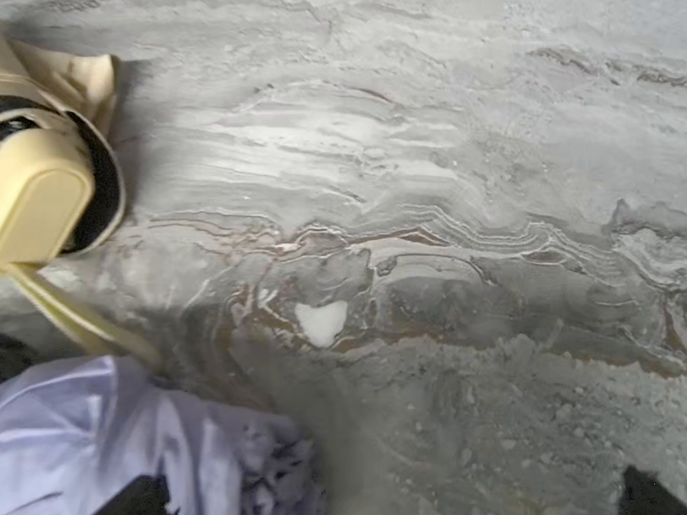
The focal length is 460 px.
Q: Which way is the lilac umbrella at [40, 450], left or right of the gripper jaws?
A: left
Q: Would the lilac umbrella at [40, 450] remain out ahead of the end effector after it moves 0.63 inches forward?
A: yes
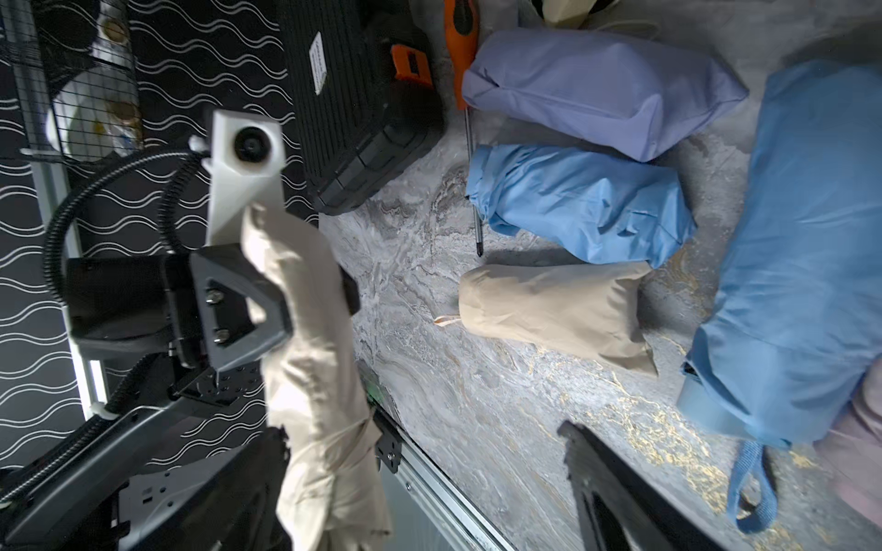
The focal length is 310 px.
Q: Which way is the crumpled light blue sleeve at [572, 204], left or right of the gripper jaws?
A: right
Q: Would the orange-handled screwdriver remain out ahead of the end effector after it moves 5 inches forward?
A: yes
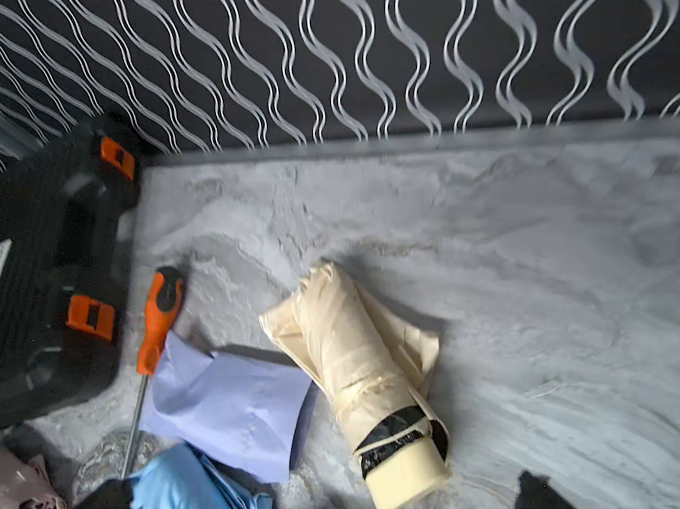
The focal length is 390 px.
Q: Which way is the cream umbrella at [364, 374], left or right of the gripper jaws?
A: right
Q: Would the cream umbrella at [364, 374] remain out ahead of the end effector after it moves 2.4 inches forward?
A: yes
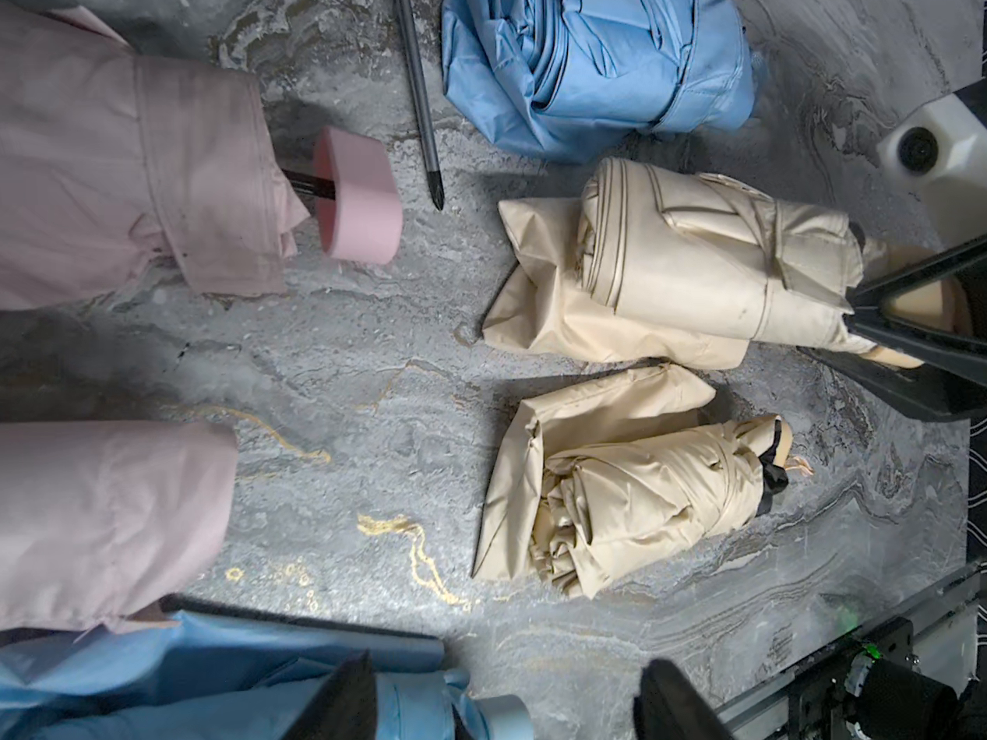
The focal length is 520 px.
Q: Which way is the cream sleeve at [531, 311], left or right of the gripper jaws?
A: right
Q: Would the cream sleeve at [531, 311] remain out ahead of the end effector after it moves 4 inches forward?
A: yes
